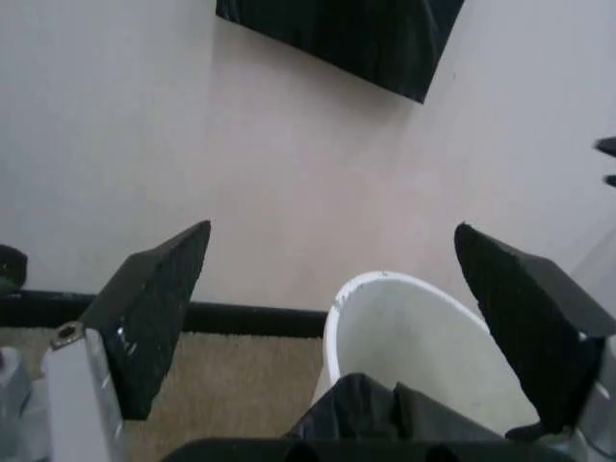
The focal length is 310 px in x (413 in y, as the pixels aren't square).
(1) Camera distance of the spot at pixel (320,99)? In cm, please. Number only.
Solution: 44.4
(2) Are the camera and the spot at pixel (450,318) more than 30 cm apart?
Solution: yes
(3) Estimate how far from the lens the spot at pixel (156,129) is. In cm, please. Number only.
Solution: 40.3
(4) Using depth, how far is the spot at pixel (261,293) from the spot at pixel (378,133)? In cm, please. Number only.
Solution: 29.3
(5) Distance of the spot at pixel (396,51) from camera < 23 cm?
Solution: no
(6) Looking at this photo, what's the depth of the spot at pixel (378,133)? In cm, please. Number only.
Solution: 49.4
